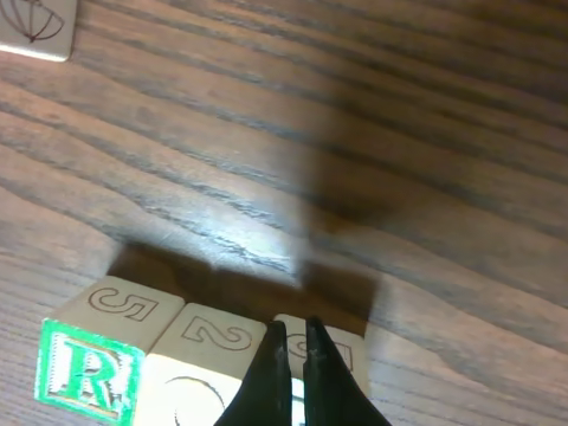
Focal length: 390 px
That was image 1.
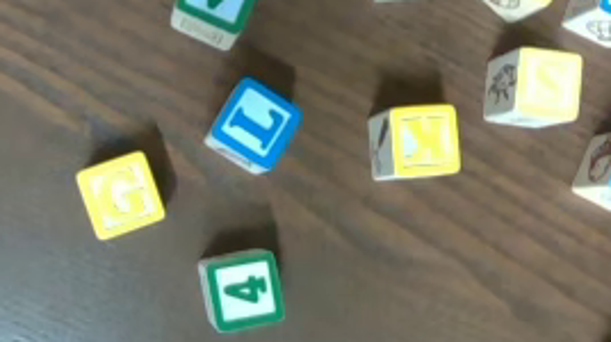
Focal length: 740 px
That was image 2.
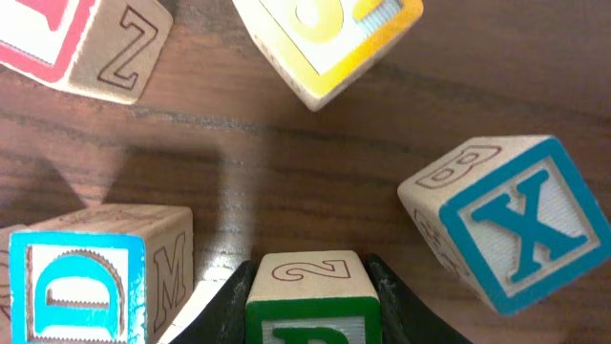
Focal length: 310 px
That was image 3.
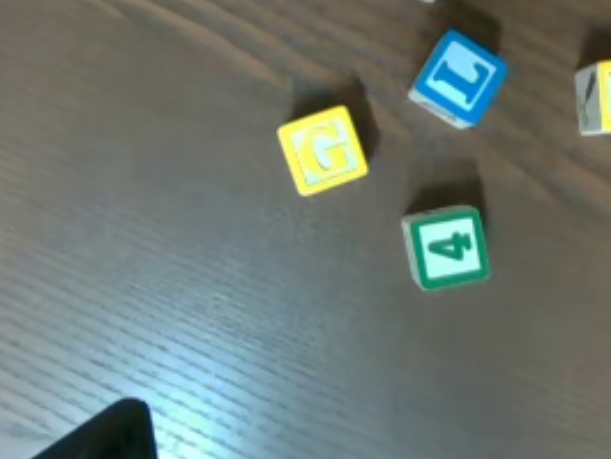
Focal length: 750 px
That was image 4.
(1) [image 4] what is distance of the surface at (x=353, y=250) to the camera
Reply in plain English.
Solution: I'd estimate 34.2 cm.
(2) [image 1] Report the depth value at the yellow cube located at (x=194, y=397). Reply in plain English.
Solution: Looks like 10.3 cm.
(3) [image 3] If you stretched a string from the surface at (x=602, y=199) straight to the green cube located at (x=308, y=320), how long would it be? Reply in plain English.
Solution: Roughly 10.0 cm.
